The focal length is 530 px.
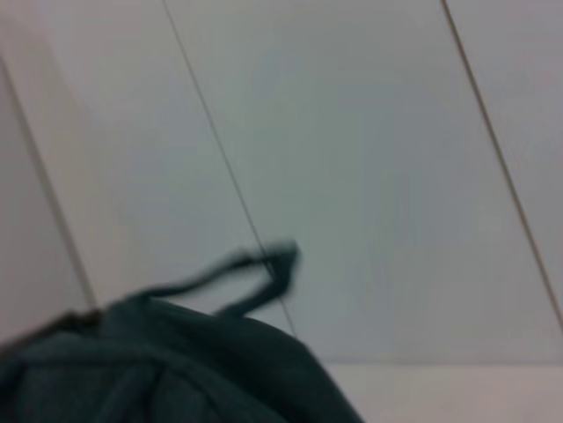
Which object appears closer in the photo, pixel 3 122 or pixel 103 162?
pixel 103 162

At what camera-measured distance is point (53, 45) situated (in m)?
1.085

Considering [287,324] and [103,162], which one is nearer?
[287,324]

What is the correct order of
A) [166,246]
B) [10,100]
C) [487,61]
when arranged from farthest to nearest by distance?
[10,100]
[166,246]
[487,61]

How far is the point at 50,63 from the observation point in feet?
3.693

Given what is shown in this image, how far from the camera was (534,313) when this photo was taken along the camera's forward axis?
1.647 ft

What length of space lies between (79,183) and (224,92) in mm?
628

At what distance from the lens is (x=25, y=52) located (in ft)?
3.976

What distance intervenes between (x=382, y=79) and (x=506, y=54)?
125 mm

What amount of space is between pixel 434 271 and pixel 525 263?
98 millimetres

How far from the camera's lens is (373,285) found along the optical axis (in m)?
0.633

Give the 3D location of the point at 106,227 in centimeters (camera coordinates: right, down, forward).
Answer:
(-39.4, 3.2, 116.7)

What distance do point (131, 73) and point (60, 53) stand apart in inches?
11.04

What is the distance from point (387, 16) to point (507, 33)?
0.117 metres

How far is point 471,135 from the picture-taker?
1.615 feet

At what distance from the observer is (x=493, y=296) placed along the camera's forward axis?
1.728ft

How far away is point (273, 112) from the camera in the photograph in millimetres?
666

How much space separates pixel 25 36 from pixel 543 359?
46.63 inches

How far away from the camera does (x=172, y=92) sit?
81.4cm

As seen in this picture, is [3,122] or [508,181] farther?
[3,122]

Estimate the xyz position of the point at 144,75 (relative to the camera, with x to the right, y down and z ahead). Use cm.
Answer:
(-22.8, -22.1, 85.7)

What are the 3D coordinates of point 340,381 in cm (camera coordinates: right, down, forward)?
(7.2, 22.5, 71.7)

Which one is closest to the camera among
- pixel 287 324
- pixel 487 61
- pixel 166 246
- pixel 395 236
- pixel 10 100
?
pixel 487 61
